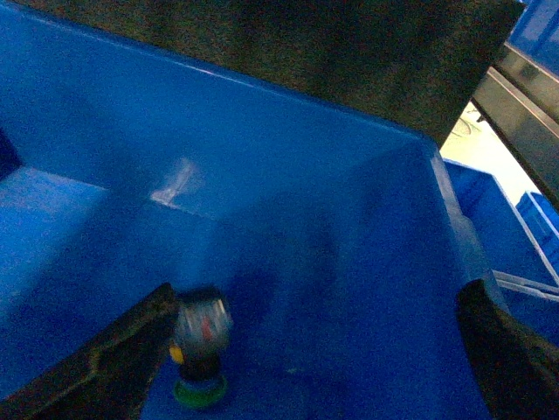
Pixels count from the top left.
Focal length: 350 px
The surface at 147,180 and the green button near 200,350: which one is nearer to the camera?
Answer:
the green button near 200,350
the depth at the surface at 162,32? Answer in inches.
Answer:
11.4 in
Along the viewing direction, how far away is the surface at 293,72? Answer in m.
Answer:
0.293 m
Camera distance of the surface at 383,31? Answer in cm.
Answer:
26.7 cm
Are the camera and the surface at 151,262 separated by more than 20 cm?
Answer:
yep
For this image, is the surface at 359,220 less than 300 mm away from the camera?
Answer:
nope
